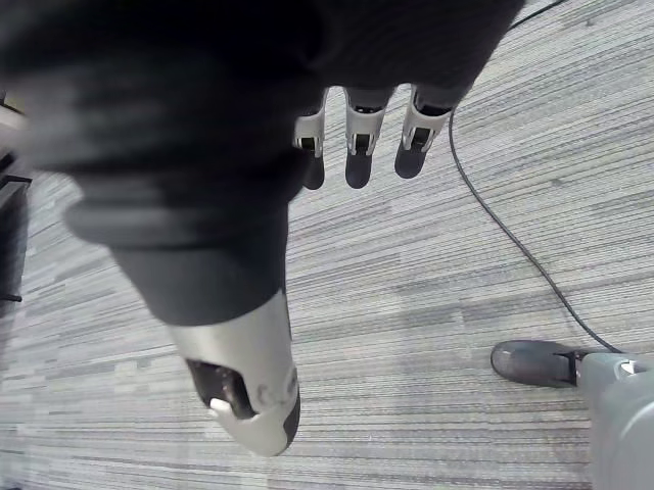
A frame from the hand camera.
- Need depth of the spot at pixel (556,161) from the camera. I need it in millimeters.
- Around 515 mm
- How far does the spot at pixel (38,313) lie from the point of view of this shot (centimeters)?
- Around 133.8 cm
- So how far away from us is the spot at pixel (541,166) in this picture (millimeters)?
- Around 523 mm
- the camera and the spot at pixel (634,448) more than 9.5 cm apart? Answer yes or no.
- Yes
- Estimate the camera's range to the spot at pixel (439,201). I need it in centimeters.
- Around 59.4 cm
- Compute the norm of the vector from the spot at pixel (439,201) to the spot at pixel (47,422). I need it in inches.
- Around 58.7 in
